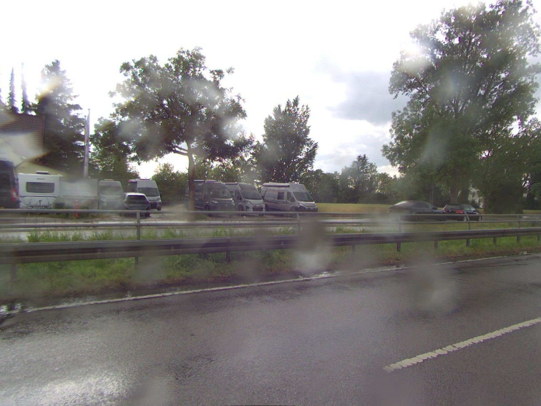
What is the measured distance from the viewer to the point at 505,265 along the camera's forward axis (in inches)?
349

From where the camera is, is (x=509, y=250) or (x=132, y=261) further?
(x=509, y=250)

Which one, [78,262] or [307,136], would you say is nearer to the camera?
[78,262]

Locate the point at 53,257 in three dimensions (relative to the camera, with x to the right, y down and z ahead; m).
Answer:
(-3.68, 0.89, 5.55)

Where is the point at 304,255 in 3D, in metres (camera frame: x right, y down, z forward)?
(0.84, 1.25, 8.26)

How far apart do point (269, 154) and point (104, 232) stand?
32167 millimetres

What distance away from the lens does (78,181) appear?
19576 millimetres

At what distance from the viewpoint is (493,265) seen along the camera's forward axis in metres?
8.75

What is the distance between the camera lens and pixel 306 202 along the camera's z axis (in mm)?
26140

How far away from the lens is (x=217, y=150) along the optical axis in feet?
69.7

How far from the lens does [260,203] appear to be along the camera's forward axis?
25973mm

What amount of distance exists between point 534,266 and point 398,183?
30.6 m

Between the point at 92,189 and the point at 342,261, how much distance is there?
17.2m

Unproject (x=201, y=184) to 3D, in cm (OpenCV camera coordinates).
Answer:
(-504, -126, 2406)

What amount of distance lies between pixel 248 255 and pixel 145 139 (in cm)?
1439

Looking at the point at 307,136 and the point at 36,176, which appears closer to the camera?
the point at 36,176

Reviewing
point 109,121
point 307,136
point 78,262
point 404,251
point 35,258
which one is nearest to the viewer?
point 35,258

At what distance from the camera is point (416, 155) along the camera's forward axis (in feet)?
134

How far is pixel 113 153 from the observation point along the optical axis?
2048 cm

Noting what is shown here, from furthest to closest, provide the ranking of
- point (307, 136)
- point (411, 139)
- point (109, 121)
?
point (307, 136), point (411, 139), point (109, 121)

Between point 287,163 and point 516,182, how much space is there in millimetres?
36856

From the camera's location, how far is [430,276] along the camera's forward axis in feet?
35.8

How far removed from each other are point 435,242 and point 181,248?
33.6 feet
